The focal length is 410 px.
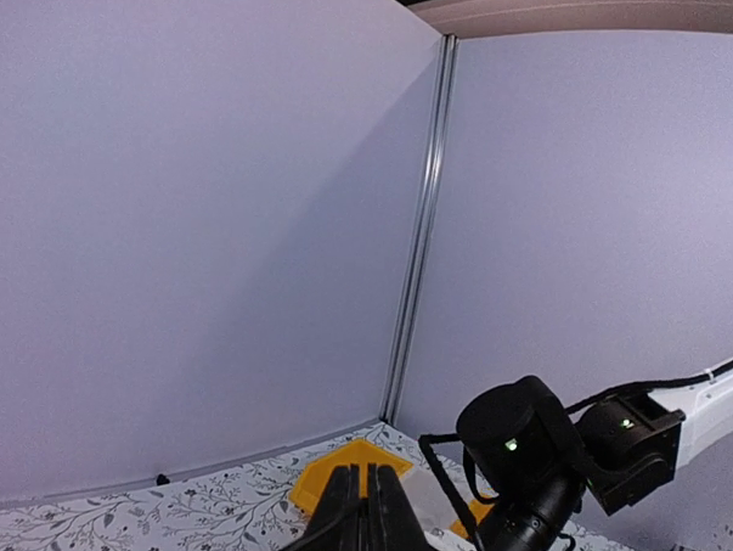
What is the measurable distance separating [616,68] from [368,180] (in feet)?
1.784

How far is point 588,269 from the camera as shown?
2.248ft

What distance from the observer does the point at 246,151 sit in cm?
60.7

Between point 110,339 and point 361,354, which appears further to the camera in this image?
point 361,354

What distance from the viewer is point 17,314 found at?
0.411 metres

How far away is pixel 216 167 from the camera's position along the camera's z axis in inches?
22.83

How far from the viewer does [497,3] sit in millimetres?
2097

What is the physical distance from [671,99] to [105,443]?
3.659 feet

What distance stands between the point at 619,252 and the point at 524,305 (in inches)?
8.49

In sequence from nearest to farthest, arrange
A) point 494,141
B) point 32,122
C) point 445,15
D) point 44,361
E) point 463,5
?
1. point 32,122
2. point 44,361
3. point 494,141
4. point 463,5
5. point 445,15

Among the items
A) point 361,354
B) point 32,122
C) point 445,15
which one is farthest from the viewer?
point 445,15

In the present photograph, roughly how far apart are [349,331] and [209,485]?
0.415 meters

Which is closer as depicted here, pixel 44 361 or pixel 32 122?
pixel 32 122

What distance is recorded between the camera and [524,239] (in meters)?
0.775

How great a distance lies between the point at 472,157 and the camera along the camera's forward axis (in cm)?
85.5

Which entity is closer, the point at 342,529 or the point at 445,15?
the point at 342,529

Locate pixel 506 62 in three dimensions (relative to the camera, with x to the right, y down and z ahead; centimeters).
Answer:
(30.4, -45.9, 78.3)

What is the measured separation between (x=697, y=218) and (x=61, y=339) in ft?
3.278

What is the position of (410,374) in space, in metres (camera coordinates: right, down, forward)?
(0.105, 0.236, 0.974)

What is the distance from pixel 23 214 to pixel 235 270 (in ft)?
1.112

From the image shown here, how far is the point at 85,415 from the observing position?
0.500 metres

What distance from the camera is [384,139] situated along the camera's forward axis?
31.73 inches

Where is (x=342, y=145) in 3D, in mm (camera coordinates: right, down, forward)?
(-44, -239, 735)
